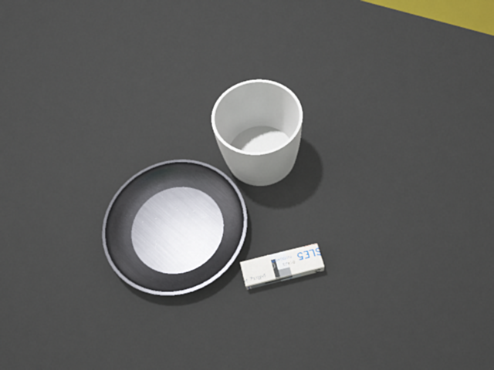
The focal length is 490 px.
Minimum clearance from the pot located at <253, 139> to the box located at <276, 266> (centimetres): 9.1
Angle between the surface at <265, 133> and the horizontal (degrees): 0
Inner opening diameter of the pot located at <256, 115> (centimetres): 9.7
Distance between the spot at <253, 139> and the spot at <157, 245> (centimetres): 18.3
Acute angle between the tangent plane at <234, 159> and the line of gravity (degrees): 3
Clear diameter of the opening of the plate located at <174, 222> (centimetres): 16.6
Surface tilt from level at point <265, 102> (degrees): 86
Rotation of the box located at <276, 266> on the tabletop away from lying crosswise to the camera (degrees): 13
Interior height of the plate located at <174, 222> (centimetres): 1.8
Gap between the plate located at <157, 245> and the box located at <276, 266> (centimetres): 0.7
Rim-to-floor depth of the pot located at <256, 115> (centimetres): 8.3
